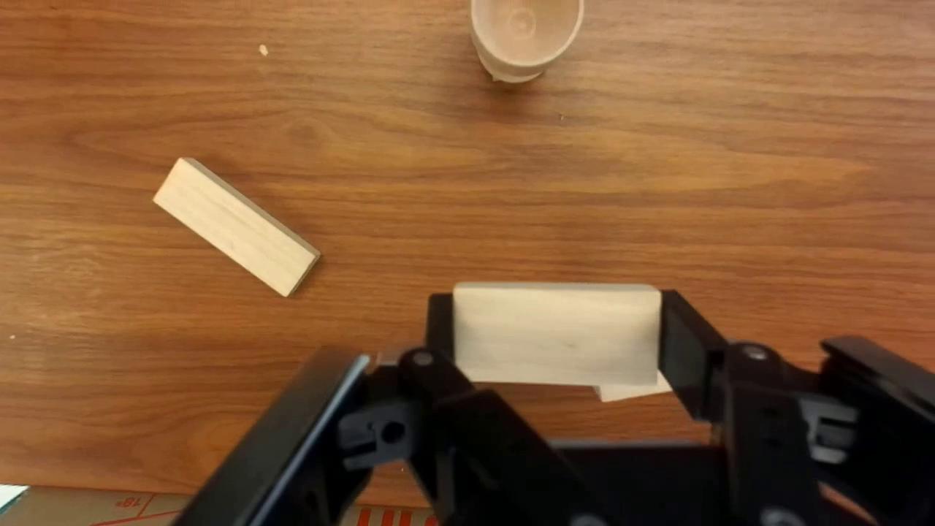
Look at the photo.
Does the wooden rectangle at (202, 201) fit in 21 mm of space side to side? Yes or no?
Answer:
No.
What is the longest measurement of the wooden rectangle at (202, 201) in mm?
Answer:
92
